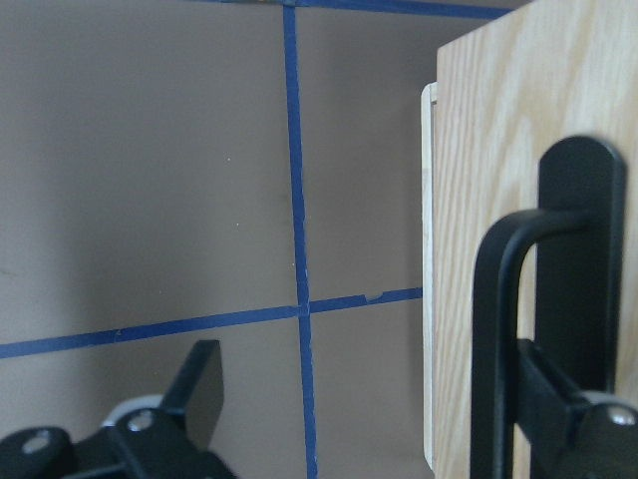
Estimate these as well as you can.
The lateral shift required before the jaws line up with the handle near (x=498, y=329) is 1.5 inches right.
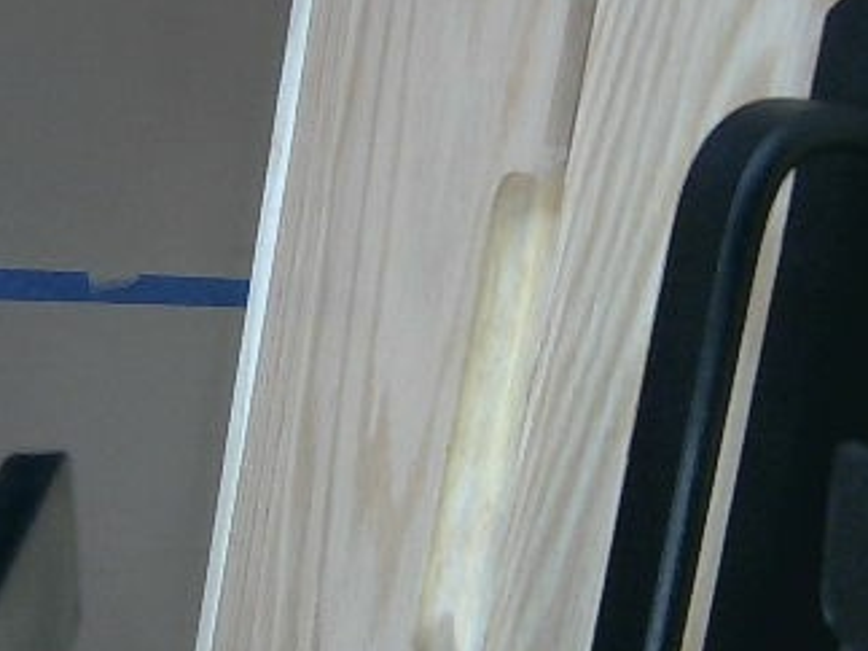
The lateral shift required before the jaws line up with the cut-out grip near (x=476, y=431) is 0.5 inches right.
